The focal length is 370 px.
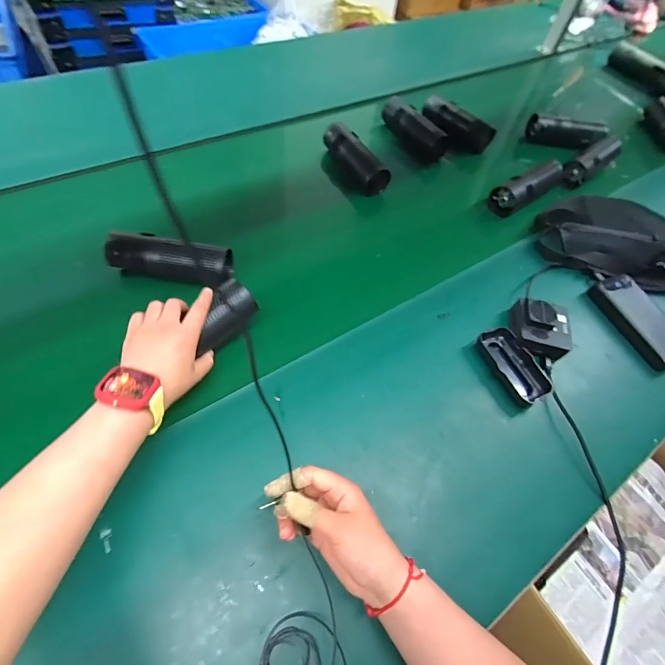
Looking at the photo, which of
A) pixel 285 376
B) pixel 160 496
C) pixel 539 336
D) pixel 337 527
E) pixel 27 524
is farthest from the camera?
pixel 539 336

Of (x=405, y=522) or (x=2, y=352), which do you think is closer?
(x=405, y=522)

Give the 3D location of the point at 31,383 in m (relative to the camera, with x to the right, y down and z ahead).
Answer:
(-0.571, 0.096, 0.708)

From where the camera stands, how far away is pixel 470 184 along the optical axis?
0.804 metres

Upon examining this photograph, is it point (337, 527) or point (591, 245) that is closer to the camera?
point (337, 527)

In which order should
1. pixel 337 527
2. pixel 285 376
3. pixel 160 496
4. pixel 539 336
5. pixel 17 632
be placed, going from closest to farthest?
pixel 17 632 → pixel 337 527 → pixel 160 496 → pixel 285 376 → pixel 539 336

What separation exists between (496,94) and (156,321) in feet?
4.527

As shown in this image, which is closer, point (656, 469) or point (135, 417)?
point (135, 417)

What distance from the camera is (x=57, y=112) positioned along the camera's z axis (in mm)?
754

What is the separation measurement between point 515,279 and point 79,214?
31.72 inches

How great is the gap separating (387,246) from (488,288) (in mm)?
223

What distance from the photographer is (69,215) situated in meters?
0.699

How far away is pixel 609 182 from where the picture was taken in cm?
88.1

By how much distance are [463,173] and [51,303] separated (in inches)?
34.92

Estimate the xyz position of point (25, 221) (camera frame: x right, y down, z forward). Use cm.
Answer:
(-54.4, -19.7, 66.2)

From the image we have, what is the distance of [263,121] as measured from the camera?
2.716 feet

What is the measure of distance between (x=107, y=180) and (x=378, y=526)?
2.489ft

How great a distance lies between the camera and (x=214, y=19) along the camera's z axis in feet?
5.112

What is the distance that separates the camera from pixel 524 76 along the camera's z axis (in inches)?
49.44

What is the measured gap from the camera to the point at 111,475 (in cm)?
30.8

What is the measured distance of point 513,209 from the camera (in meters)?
0.706

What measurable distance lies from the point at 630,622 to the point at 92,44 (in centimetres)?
214.7

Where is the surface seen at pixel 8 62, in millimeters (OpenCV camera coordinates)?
(-1259, -1048, 1450)
